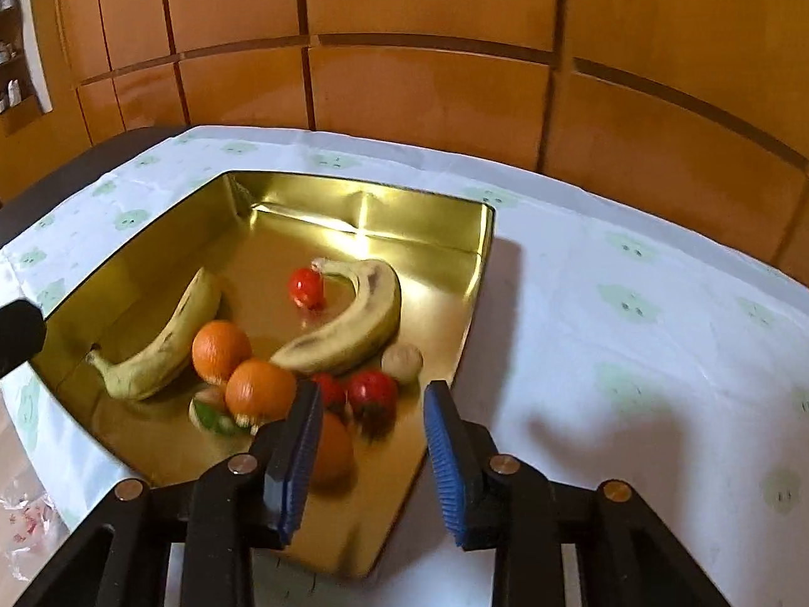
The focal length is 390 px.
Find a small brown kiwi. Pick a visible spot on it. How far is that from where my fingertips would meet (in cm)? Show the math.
Where the fingertips would meet: pixel (376, 394), depth ≈ 12.9 cm
Small brown kiwi: pixel (403, 362), depth ≈ 22.2 cm
Forward = object depth - fingertip depth = 22.2 - 12.9 = 9.3 cm
Right of the fingertips ≈ 1.7 cm
Down from the fingertips ≈ 0.7 cm
Total distance = √(forward² + right² + down²) = √(9.3² + 1.7² + 0.7²) = 9.5 cm
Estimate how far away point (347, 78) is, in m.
0.52
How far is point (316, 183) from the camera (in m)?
0.35
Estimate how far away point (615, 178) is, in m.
0.41
